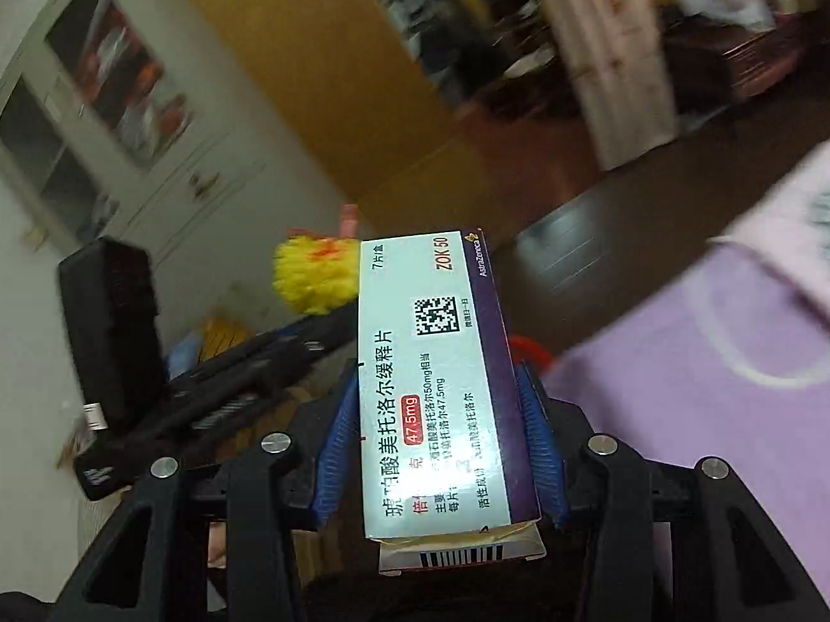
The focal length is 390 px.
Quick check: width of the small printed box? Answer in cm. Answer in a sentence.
The true width of the small printed box is 4.6 centimeters.

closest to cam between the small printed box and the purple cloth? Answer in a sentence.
Between the small printed box and the purple cloth, the one more in the foreground is the small printed box.

